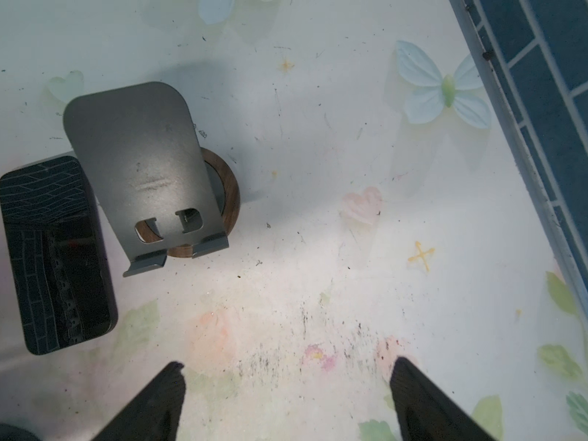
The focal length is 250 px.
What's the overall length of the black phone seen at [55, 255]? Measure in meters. It comes to about 0.15 meters.
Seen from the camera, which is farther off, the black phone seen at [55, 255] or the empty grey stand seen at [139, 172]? It would be the black phone.
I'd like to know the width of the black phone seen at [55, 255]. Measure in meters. Probably around 0.08 meters.
